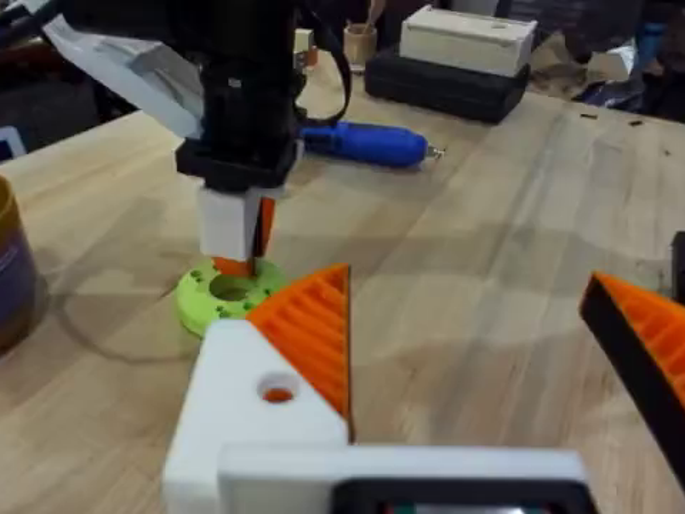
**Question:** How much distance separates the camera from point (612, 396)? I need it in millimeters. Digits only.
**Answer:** 366

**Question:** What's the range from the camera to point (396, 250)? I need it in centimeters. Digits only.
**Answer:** 49.9

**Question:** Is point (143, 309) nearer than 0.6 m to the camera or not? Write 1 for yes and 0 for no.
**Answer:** 1

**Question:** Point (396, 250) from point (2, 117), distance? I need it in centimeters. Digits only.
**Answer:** 312.7

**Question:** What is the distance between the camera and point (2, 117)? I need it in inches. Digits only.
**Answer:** 112.4

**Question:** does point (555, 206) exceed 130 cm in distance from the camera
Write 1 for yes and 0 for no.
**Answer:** 0

